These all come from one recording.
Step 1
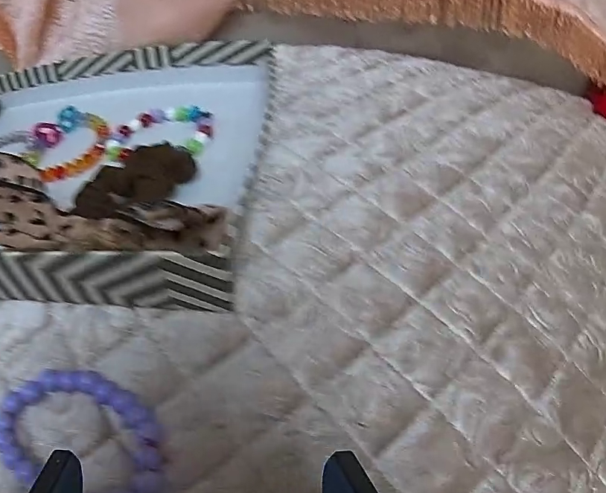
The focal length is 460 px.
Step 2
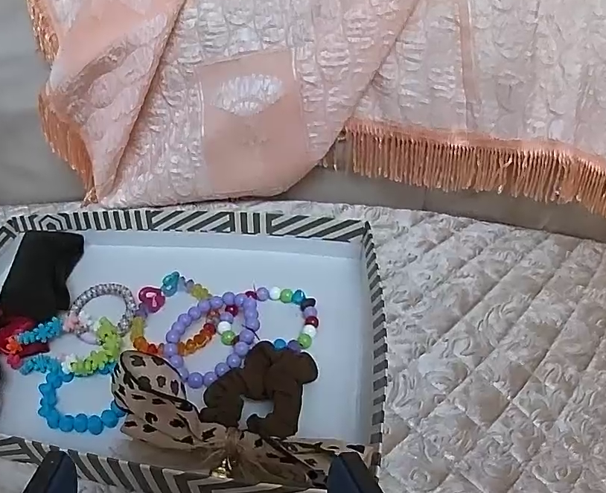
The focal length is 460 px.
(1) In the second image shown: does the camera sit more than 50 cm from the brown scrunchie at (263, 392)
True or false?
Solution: False.
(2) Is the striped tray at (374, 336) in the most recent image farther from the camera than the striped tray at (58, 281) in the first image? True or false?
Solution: True.
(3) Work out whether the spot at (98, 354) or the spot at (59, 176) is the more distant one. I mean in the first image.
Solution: The spot at (59, 176).
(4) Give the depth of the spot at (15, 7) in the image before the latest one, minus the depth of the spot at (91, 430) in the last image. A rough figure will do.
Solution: 15 cm.
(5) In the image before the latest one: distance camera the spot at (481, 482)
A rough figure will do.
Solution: 14 cm.
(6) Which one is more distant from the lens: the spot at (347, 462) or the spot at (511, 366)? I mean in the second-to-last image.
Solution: The spot at (511, 366).
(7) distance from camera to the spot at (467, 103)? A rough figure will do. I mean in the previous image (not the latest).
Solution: 34 cm.
